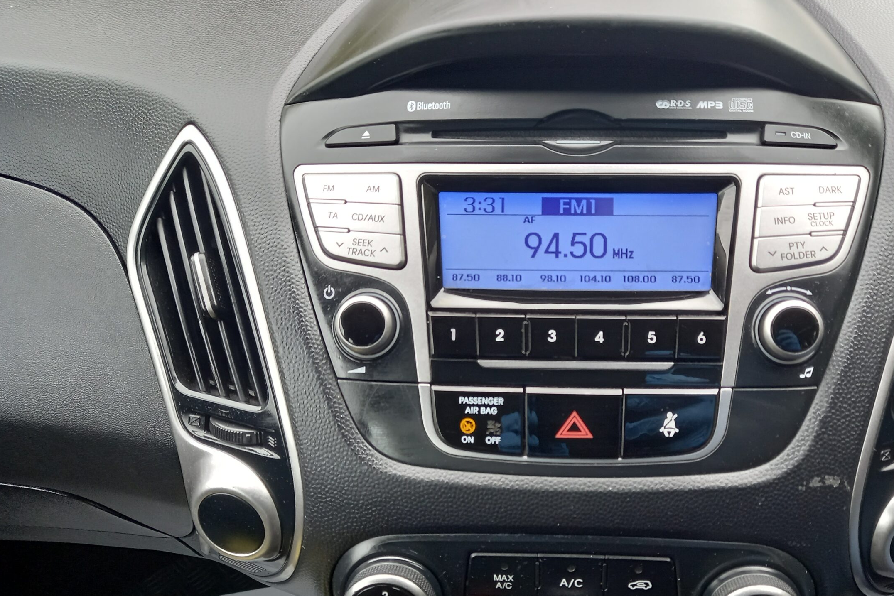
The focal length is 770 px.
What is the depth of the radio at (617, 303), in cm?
36.2
